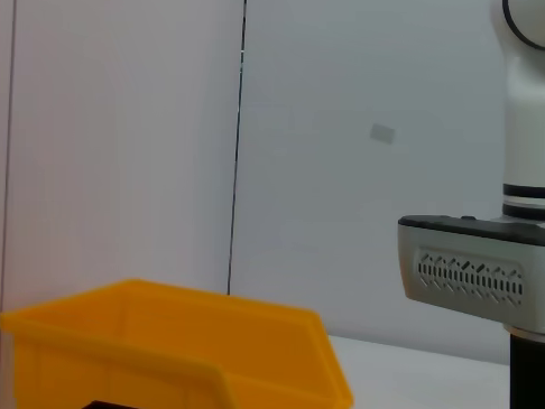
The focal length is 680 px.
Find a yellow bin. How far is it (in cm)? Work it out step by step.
Pixel: (280, 351)
Edges: (15, 347), (331, 347)
Size in the image = 331 − 15 = 316 px
Real size ≈ 22.3 cm
Distance from the camera = focal length × real size / size in the image = 680 × 22.3 / 316 = 48.0 cm
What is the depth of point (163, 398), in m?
0.425
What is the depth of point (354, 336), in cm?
85.8
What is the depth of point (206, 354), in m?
0.555
